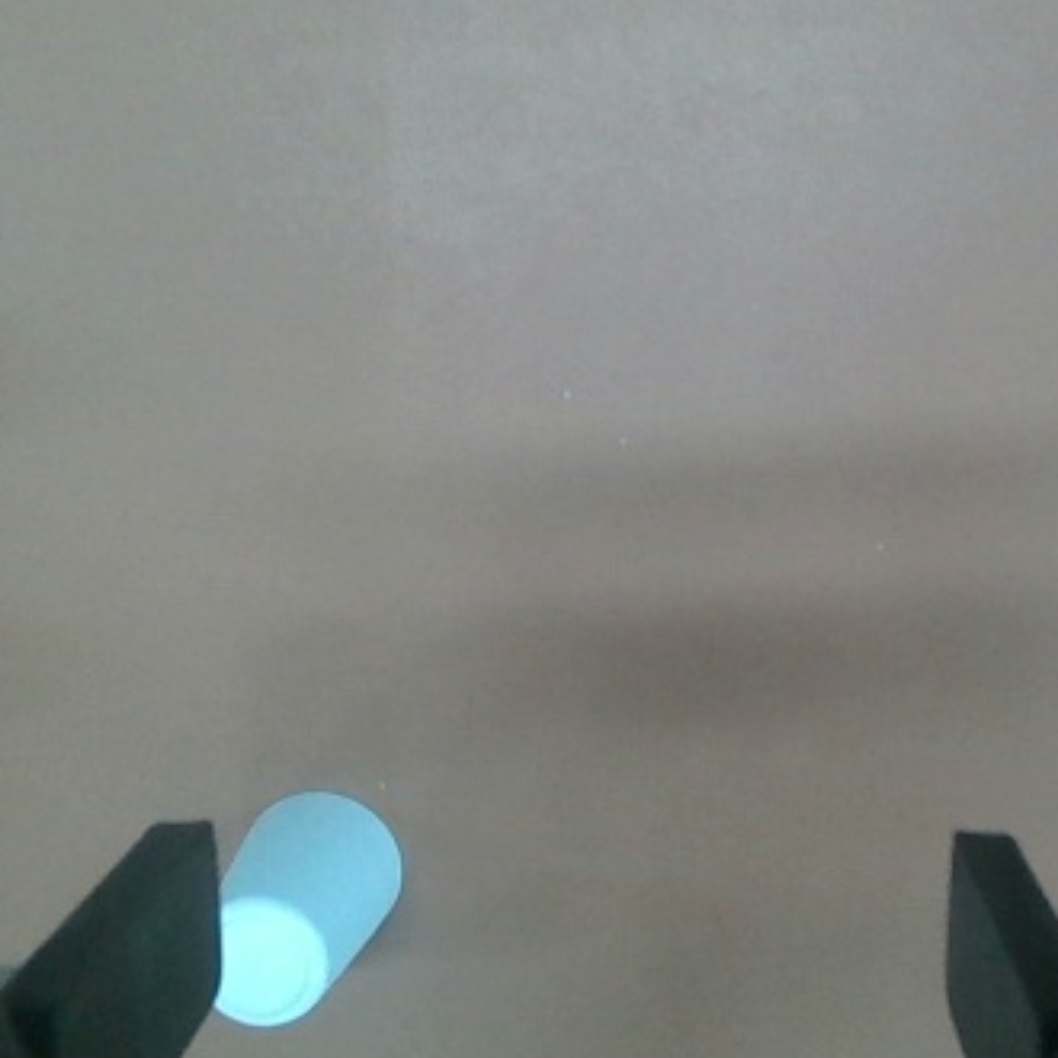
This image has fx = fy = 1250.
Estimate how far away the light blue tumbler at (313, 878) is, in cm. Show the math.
Real span ≈ 10.3 cm
Endpoints: (218, 1005), (366, 808)
Span in the image = √((366 - 218)² + (1005 - 808)²) = 246 px
Depth = focal length · real span / span in the image = 1250 · 10.3 / 246 = 52.3 cm
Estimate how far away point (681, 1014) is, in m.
0.590
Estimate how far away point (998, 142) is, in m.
0.533
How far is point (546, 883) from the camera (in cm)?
58.2
